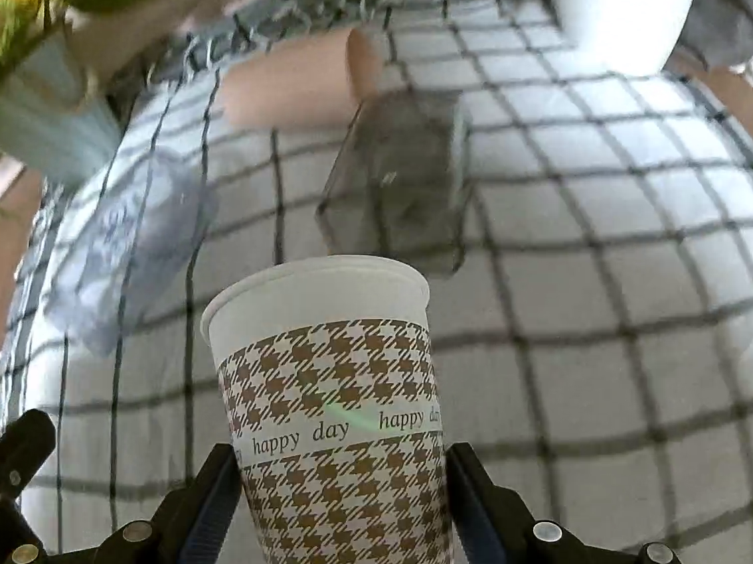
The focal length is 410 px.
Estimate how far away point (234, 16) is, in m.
0.315
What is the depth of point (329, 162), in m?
0.255
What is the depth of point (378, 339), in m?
0.095
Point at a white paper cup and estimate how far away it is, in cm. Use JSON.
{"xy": [322, 347], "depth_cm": 9.2}
